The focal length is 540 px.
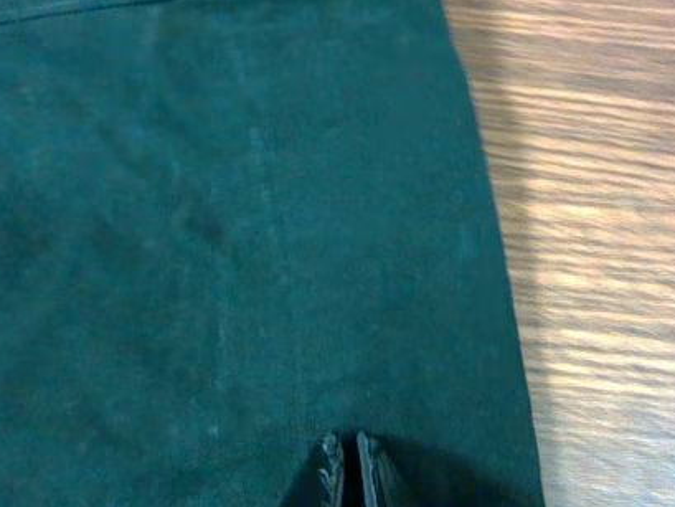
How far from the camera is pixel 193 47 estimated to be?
134 millimetres

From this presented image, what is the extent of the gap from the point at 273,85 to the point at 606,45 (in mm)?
79

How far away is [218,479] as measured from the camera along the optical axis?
103 millimetres

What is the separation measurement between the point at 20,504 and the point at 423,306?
90 mm

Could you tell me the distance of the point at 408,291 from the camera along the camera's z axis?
0.109 metres

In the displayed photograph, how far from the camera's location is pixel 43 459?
11.1cm

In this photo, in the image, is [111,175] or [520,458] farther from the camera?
[111,175]

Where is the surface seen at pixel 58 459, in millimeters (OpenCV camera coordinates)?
(-57, 42, 110)

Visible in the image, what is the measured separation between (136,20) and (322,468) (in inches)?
4.73

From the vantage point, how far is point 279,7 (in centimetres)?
13.4

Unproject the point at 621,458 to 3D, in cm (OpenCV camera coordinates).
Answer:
(5.3, 3.8, 9.5)

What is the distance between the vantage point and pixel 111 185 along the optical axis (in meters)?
0.127

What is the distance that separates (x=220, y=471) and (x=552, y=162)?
94 mm

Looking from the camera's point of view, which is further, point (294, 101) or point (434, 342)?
point (294, 101)

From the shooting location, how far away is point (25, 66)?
141 millimetres

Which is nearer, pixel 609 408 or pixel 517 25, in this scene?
pixel 609 408

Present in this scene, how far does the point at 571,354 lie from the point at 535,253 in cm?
2.2

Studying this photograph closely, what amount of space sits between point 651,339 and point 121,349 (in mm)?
108

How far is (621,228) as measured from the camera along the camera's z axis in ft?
0.356

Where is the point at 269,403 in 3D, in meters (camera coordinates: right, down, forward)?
(-0.013, 0.030, 0.106)

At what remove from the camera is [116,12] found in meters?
0.141
